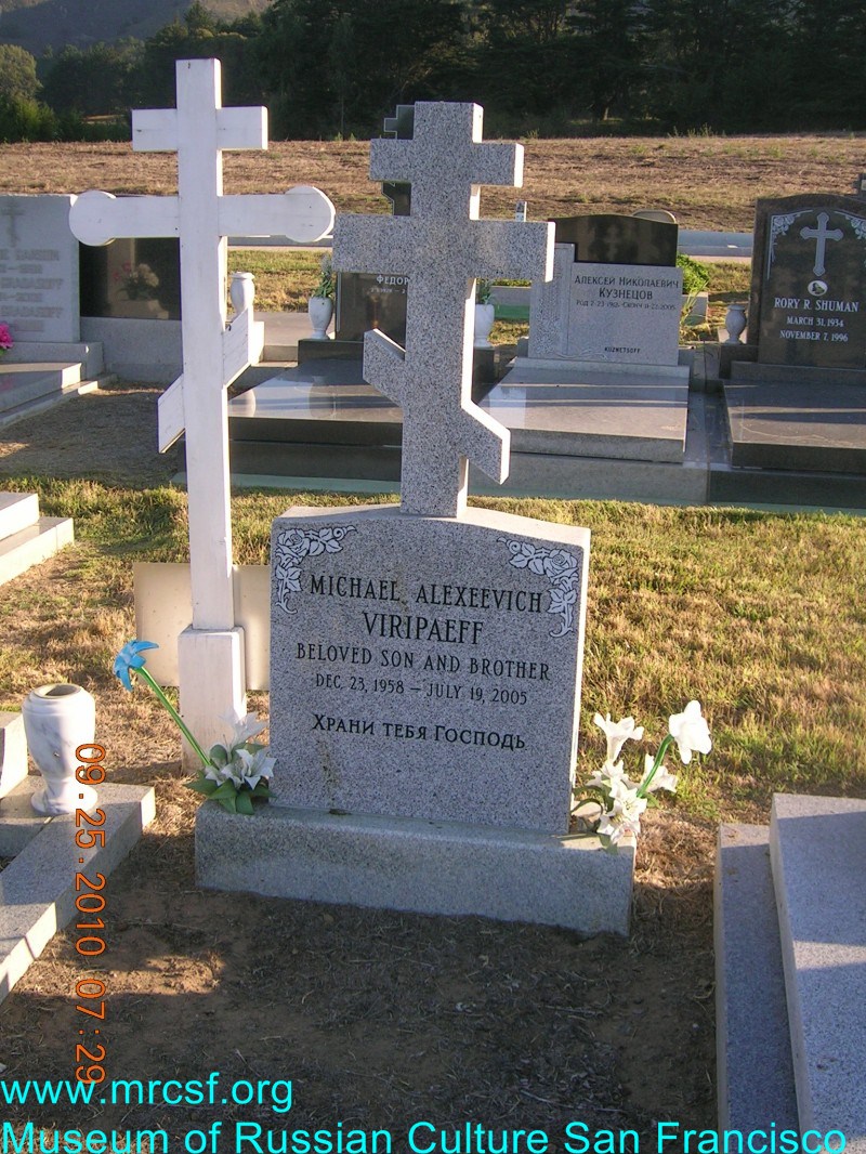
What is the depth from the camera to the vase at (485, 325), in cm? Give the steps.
Edge pixels: (485, 303), (483, 348)
Real size parallel to the image plane ≈ 27.3 cm
Size in pixels = sqrt((485 - 483)^2 + (348 - 303)^2) = 45 px
Focal length ≈ 1470 px
Distance = focal length * real size / size in pixels = 1470 * 27.3 / 45 = 891.8 cm
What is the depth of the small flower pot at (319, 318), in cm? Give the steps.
Edge pixels: (320, 296), (320, 339)
Real size parallel to the image plane ≈ 26.3 cm
Size in pixels = 339 - 296 = 43 px
Distance = focal length * real size / size in pixels = 1470 * 26.3 / 43 = 899.1 cm
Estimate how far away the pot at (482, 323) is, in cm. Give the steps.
Edge pixels: (485, 303), (483, 348)
Real size parallel to the image plane ≈ 27.3 cm
Size in pixels = sqrt((485 - 483)^2 + (348 - 303)^2) = 45 px
Distance = focal length * real size / size in pixels = 1470 * 27.3 / 45 = 891.8 cm
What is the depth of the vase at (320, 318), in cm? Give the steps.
Edge pixels: (320, 296), (320, 340)
Real size parallel to the image plane ≈ 26.5 cm
Size in pixels = 340 - 296 = 44 px
Distance = focal length * real size / size in pixels = 1470 * 26.5 / 44 = 885.3 cm
